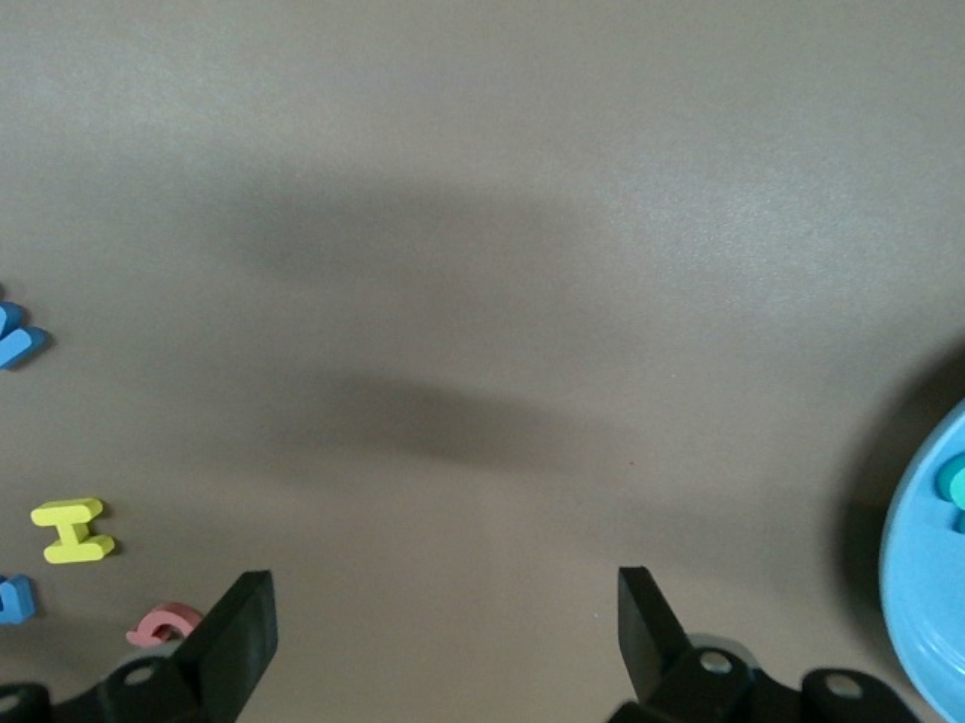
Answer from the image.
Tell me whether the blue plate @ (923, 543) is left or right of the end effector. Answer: I'd say right.
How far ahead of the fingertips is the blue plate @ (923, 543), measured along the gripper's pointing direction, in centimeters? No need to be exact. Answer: 7 centimeters forward.
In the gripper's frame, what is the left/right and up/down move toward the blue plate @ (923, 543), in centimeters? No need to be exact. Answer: Move the gripper 19 centimeters right and 2 centimeters down.
